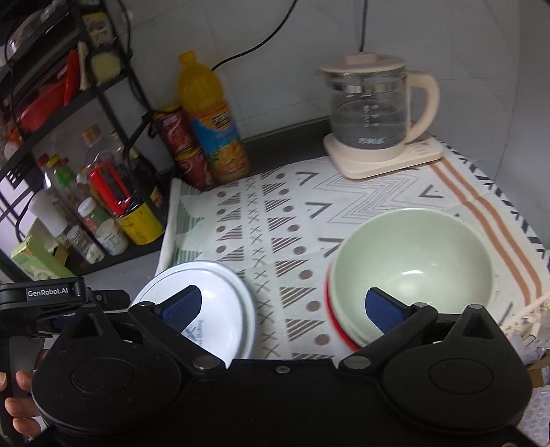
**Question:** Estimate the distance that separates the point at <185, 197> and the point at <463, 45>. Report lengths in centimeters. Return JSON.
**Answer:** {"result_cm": 80.7}

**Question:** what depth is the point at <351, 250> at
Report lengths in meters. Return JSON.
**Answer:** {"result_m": 0.244}

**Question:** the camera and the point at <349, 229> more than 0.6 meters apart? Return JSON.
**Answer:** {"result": false}

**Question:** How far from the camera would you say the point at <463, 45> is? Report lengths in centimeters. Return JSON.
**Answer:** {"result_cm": 42.6}

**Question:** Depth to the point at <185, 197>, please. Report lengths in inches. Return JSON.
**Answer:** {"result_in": 18.6}

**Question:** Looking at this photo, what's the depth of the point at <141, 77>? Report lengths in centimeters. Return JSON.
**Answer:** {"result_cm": 39.2}

